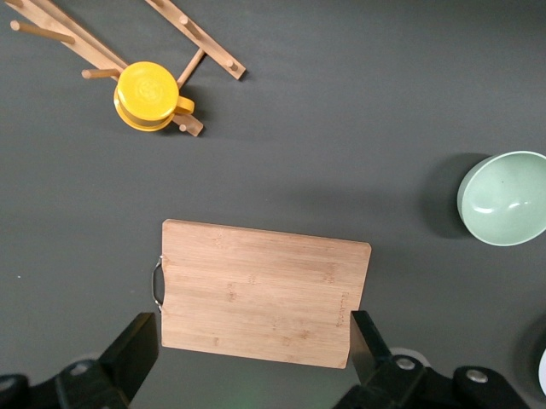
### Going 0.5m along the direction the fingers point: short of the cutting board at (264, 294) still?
No

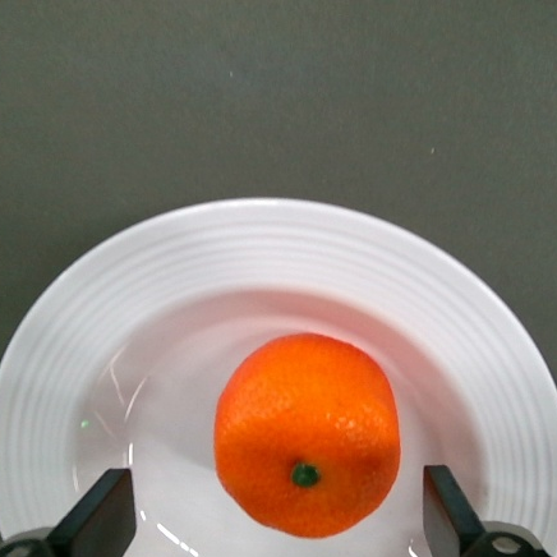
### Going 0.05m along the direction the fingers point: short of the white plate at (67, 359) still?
No

